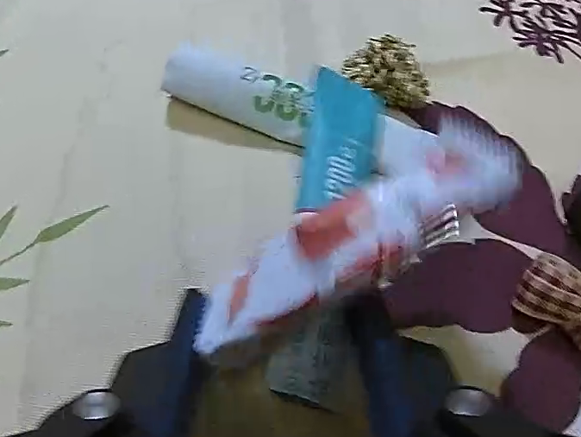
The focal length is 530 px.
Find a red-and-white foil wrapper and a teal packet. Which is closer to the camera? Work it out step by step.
Red-and-white foil wrapper: at (358, 242), depth ≈ 10.0 cm
Teal packet: at (339, 144), depth ≈ 14.6 cm
Depths: 10.0 < 14.6
Answer: red-and-white foil wrapper
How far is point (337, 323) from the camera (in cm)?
11.8
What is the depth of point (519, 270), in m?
0.14
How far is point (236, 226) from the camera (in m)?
0.14
